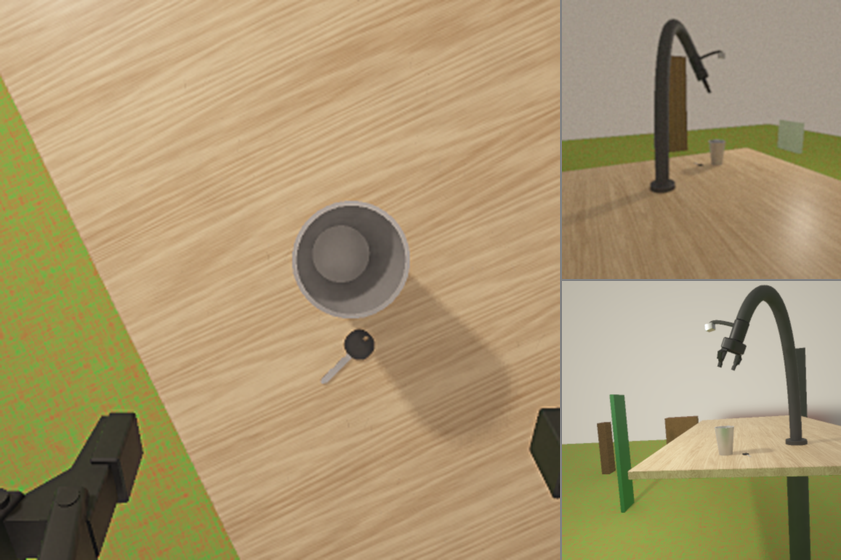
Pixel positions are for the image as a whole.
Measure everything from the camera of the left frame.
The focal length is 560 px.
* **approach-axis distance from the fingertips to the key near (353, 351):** 27.2 centimeters
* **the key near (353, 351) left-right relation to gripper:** right
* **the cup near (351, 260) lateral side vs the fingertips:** right
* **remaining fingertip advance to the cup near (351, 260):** 30.4 centimeters
